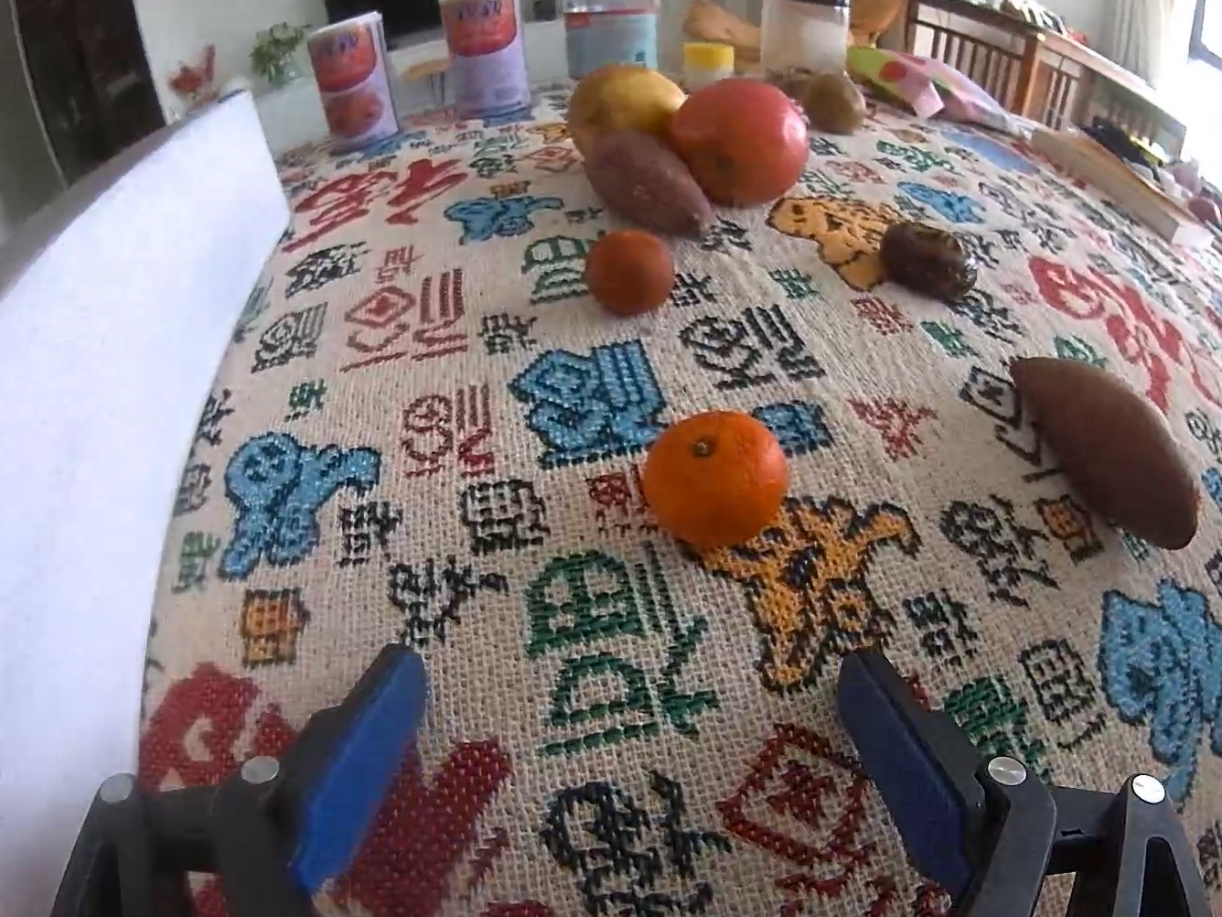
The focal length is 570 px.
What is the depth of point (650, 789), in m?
0.103
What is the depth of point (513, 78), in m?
0.356
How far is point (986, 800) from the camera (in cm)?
6.3
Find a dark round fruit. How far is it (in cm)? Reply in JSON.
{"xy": [927, 257], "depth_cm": 19.1}
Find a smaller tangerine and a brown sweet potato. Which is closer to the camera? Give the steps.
Smaller tangerine: pixel (631, 270), depth ~ 17.7 cm
Brown sweet potato: pixel (1107, 449), depth ~ 12.2 cm
Compare the depths: 12.2 < 17.7
Closer to the camera: brown sweet potato
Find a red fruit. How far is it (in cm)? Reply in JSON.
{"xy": [738, 142], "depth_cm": 21.0}
